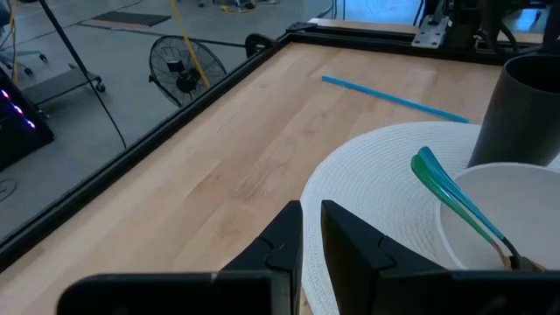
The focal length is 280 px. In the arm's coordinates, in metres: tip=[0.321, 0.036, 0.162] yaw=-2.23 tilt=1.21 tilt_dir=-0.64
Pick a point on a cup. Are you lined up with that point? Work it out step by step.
Cup: at (525, 105)
Where the gripper would land if lowered vertically: below the image
Gap right in the image ≈ 0.190 m
Gap up in the image ≈ 0.138 m
Image right, in the arm's axes = (cos(yaw), sin(yaw)) = (cos(-2.23), sin(-2.23)) = (-0.612, -0.790)
Image up, in the arm's axes = (-sin(yaw), cos(yaw)) = (0.790, -0.612)
Move = gap right × image right + gap up × image up = 0.190 × (-0.612, -0.790) + 0.138 × (0.790, -0.612) = (-0.007, -0.235) m
New position = tip + move = (0.321, 0.036) + (-0.007, -0.235) = (0.314, -0.199) m
Distance to move = √((-0.007)² + (-0.235)²) = 0.235 m
Lined up (within 0.02 m)? 0.235 ≥ 0.02, so no
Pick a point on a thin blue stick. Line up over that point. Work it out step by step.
Thin blue stick: at (394, 99)
Where the gripper would land if lowered vertically: below the image
Gap right in the image ≈ 0.165 m
Gap up in the image ≈ 0.349 m
Image right, in the arm's axes = (cos(yaw), sin(yaw)) = (cos(-2.23), sin(-2.23)) = (-0.612, -0.790)
Image up, in the arm's axes = (-sin(yaw), cos(yaw)) = (0.790, -0.612)
Move = gap right × image right + gap up × image up = 0.165 × (-0.612, -0.790) + 0.349 × (0.790, -0.612) = (0.175, -0.344) m
New position = tip + move = (0.321, 0.036) + (0.175, -0.344) = (0.496, -0.308) m
Distance to move = √(0.175² + (-0.344)²) = 0.386 m
Lined up before the move (within 0.02 m)? 0.386 ≥ 0.02, so no
